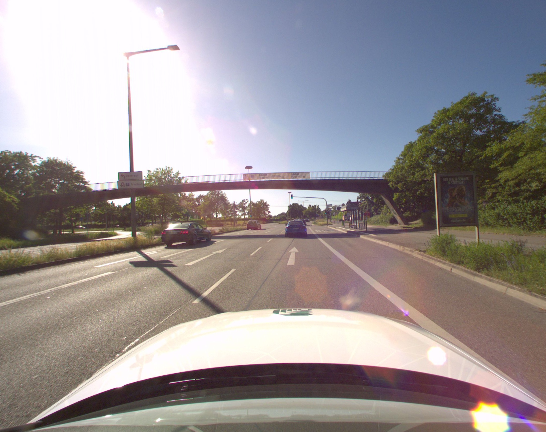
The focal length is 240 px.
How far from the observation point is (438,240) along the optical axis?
7.65 metres

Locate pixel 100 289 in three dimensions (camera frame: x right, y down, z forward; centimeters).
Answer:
(-424, 179, 622)

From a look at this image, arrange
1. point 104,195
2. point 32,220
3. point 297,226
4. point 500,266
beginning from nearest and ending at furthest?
point 500,266 < point 297,226 < point 104,195 < point 32,220

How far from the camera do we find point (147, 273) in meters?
7.87

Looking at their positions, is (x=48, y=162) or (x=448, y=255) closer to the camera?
(x=448, y=255)

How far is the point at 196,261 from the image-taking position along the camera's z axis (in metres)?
9.48

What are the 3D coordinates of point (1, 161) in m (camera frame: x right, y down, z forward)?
(-40.97, -8.15, 39.30)

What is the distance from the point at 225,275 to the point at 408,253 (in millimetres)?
7255

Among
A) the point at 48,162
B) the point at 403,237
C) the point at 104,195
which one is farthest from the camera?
the point at 48,162

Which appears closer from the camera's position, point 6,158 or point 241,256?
point 241,256

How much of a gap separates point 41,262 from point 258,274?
834cm

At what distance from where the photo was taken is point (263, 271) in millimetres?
7277

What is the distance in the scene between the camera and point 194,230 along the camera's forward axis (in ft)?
53.4

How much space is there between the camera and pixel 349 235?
19429 millimetres

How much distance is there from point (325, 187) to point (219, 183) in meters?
12.8

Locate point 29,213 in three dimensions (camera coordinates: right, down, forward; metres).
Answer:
(-31.31, -0.24, 33.17)

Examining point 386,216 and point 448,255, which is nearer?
point 448,255

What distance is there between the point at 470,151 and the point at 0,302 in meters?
24.0

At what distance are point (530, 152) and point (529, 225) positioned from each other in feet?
13.1

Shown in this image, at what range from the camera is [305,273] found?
22.5 feet

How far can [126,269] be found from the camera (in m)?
8.88

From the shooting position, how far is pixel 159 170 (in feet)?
132

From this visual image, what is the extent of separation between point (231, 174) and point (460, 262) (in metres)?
25.6
